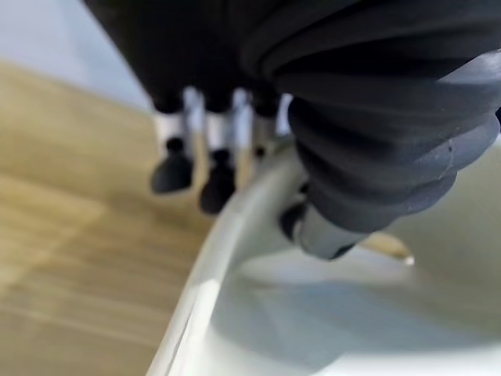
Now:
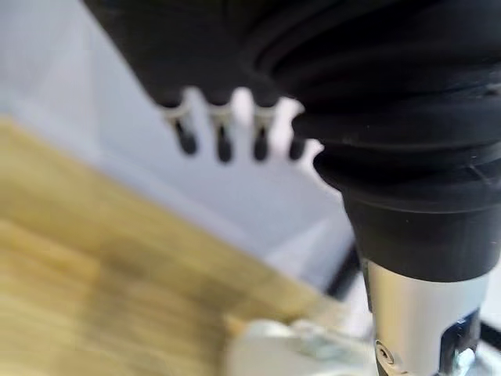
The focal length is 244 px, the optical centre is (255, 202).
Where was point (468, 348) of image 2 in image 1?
moved
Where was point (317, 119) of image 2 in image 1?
on the gripper
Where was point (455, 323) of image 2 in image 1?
moved
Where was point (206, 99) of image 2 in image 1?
on the gripper
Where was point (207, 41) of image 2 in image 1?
on the gripper
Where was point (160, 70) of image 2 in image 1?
on the gripper
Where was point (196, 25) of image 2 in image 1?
on the gripper
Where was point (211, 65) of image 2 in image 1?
on the gripper
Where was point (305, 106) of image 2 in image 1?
on the gripper
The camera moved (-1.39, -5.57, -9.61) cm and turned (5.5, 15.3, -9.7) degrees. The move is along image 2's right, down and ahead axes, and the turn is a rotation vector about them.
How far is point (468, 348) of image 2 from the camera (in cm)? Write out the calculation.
Match in image 1: it moved, so can't triangulate
Estimated depth ≈ 9.7 cm
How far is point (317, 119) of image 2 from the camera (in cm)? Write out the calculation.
Match in image 1: it moves with the camera, so can't triangulate
Estimated depth ≈ 6.9 cm
